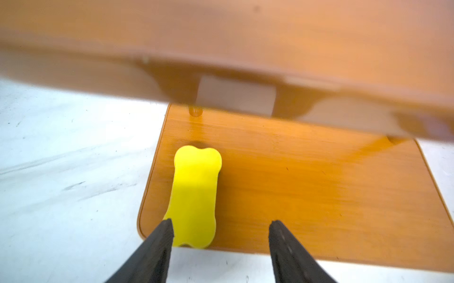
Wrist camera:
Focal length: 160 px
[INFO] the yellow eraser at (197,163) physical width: 3.5 centimetres
